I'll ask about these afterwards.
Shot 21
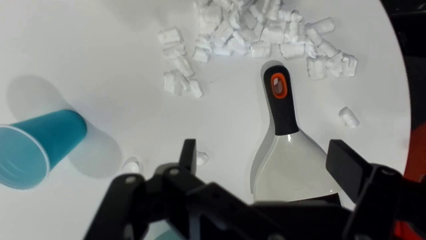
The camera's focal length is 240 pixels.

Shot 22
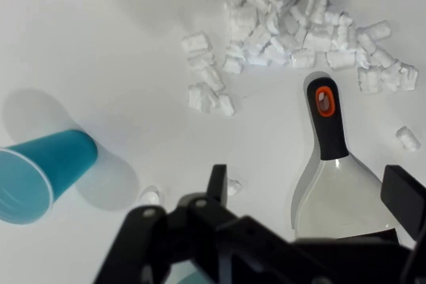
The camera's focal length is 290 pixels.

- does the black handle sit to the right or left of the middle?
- Right.
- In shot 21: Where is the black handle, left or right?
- Right.
